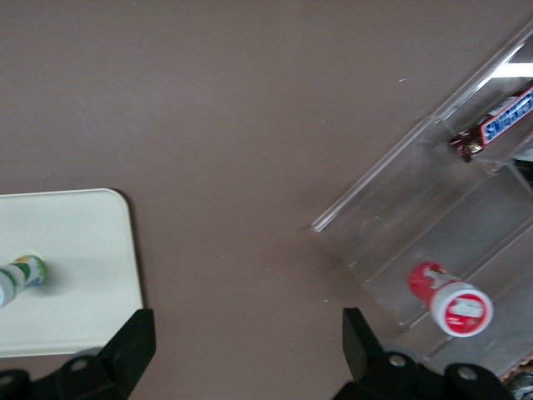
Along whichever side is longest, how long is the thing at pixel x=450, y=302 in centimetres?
10.7 centimeters.
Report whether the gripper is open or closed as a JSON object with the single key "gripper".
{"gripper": "open"}
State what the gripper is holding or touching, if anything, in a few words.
Nothing
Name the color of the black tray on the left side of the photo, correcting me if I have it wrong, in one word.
White
